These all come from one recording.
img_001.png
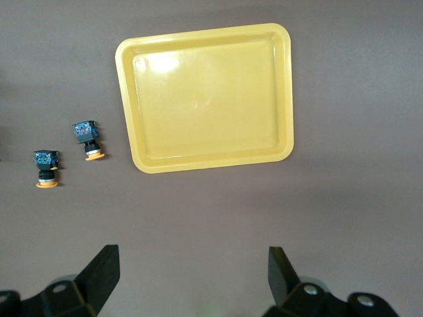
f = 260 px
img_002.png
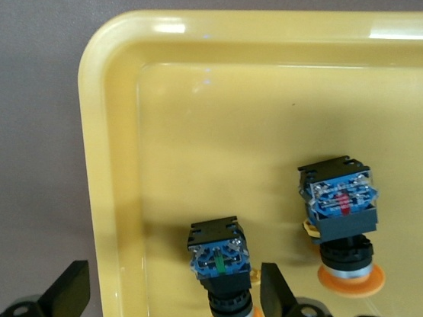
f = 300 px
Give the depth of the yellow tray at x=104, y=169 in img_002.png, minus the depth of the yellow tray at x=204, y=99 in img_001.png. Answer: -36.0 centimeters
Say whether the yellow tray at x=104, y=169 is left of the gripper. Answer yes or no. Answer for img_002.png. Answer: yes
